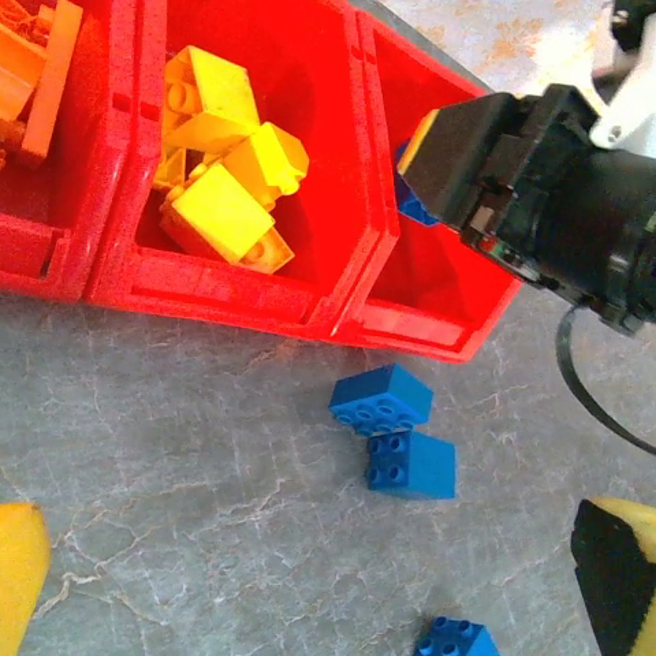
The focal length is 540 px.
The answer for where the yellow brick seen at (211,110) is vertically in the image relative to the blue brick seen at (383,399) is up.
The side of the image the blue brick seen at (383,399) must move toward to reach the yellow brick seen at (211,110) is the left.
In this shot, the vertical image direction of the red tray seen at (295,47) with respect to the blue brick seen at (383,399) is up.
